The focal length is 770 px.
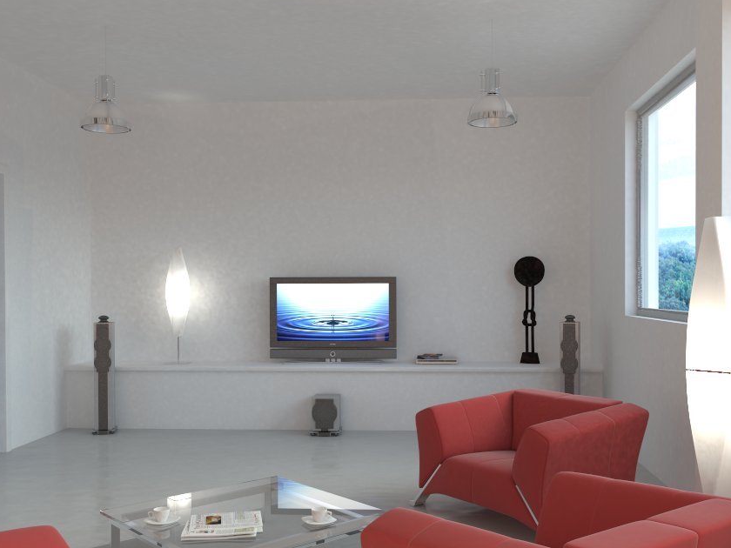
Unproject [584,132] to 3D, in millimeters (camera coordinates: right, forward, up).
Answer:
(2351, 8282, 1518)

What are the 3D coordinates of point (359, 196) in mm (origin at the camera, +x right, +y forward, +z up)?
(-61, 8473, 850)

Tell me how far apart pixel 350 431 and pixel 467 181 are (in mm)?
2959

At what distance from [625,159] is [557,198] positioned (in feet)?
5.07

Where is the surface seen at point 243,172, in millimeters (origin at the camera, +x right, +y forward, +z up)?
(-1347, 8590, 1116)

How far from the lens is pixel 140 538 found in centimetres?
377

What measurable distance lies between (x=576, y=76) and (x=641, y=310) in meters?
2.44

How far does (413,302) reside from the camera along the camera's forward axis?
841 centimetres

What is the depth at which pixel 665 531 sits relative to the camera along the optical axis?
2.20 metres

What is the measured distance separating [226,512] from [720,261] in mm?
2673

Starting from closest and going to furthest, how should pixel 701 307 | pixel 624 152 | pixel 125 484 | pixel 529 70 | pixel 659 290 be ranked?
pixel 701 307, pixel 125 484, pixel 659 290, pixel 624 152, pixel 529 70

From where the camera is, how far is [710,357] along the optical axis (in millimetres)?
3554

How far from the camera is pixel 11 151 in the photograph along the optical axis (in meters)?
7.11

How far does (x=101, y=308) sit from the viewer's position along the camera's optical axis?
8.69 meters

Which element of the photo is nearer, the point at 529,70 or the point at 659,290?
the point at 659,290

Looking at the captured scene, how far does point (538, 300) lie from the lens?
8295mm

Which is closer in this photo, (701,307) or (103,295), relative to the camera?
(701,307)

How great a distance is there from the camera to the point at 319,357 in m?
8.23

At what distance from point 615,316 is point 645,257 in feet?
2.43

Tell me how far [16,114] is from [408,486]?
4906 mm

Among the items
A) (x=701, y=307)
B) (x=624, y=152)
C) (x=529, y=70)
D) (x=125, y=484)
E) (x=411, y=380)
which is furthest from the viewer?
(x=411, y=380)

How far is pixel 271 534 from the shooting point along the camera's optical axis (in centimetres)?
360
